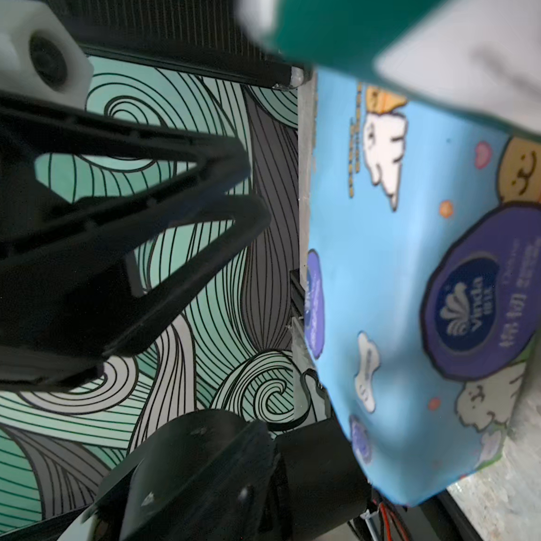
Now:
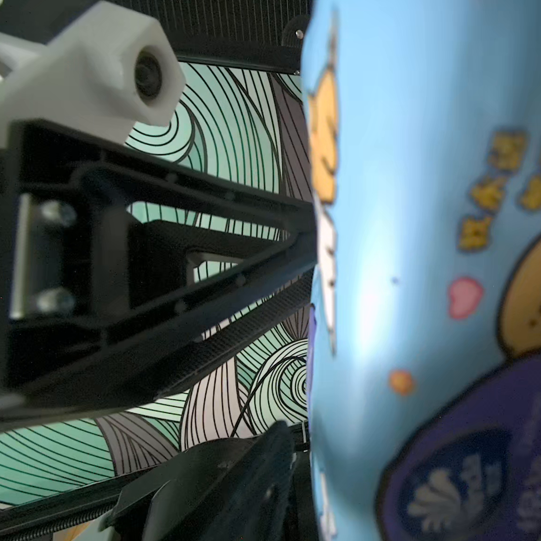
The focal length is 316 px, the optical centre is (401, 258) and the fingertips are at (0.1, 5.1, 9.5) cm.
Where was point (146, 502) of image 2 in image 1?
[126, 486]
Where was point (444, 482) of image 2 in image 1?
[462, 294]
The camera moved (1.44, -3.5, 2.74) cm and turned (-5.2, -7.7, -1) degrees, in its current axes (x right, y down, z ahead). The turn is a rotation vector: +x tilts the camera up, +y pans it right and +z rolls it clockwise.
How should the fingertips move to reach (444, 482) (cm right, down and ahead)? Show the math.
In image 1: (462, 294)
Lens distortion: small
With the camera's turn undone = (462, 294) rotated by (5.2, 7.7, 1) degrees = (507, 267)
Shift in y = 267 - 482 = -215 px
Pixels from centre = 267 - 258 = 9 px
Depth = (focal length · move down - pixels from centre · move ahead) / shift = (316 · (-3.5) - 9 · 2.74) / (-215) = (-1106 - 24.66) / (-215) = -1130.66 / (-215) = 5.3 cm
Right of the camera ≈ 0.7 cm
Down from the camera ≈ 3.5 cm
From the fingertips = (right, down, depth) - fingertips = (0.7, 3.5, 5.3) - (0.1, 5.1, 9.5) = (0.6, -1.6, -4.2) cm
Between the fingers? no
